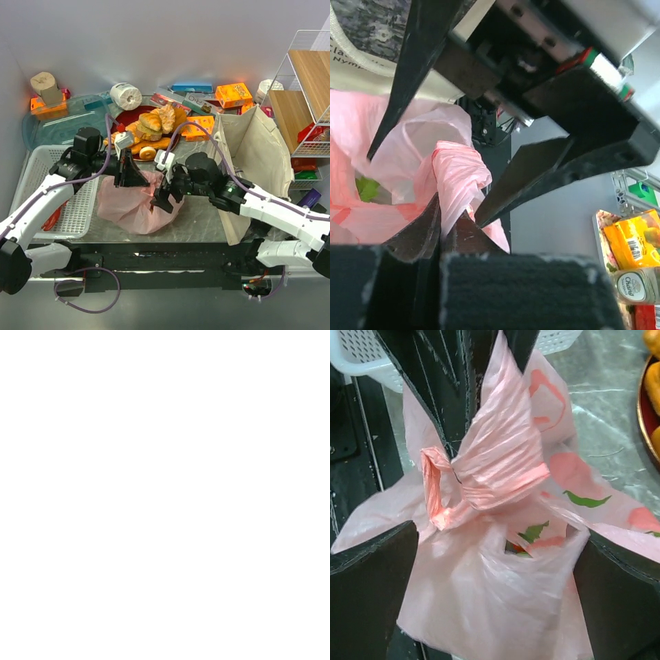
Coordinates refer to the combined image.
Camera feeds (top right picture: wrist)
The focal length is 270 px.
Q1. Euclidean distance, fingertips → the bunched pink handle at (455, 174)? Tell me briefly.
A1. 0.039 m in a straight line.

